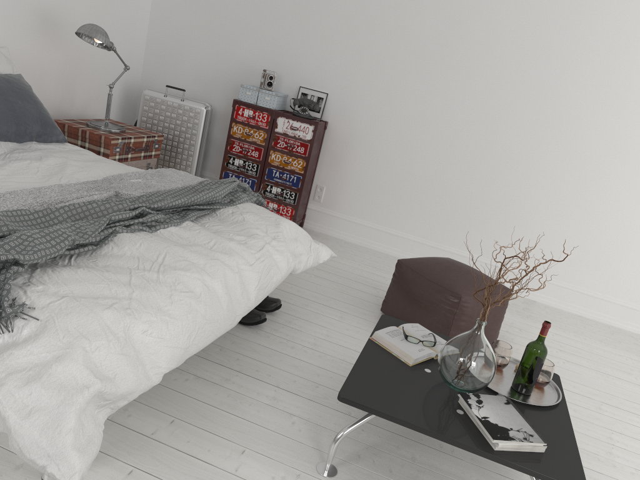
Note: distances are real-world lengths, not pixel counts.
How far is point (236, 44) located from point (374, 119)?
53.3 inches

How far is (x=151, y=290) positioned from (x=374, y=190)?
10.0ft

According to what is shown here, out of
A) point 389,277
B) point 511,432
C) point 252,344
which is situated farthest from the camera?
point 389,277

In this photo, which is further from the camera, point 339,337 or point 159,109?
point 159,109

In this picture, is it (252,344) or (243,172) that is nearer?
(252,344)

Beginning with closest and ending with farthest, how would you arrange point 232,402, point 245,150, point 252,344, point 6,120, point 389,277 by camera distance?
point 232,402 < point 252,344 < point 6,120 < point 389,277 < point 245,150

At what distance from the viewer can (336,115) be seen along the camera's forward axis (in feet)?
15.1

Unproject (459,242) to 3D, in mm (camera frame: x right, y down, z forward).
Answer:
(1141, 18, 4526)

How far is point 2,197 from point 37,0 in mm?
2250

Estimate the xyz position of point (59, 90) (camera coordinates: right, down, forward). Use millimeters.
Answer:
(-1959, -1124, 4161)

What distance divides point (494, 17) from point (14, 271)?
12.3 feet

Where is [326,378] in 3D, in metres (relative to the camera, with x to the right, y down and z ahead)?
(0.03, 0.64, 2.55)

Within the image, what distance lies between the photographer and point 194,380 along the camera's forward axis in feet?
7.51

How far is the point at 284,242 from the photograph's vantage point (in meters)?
2.76

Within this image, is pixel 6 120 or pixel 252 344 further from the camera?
pixel 6 120

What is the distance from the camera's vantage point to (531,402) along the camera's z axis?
213cm

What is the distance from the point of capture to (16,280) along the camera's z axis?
5.39 ft

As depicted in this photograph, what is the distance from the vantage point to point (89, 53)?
434 cm

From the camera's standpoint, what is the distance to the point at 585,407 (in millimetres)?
2892

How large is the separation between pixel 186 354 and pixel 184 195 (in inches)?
45.8

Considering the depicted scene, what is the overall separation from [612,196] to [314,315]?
8.28 feet

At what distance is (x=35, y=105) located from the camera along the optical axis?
3186 mm

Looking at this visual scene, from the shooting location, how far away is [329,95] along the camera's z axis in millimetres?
4585
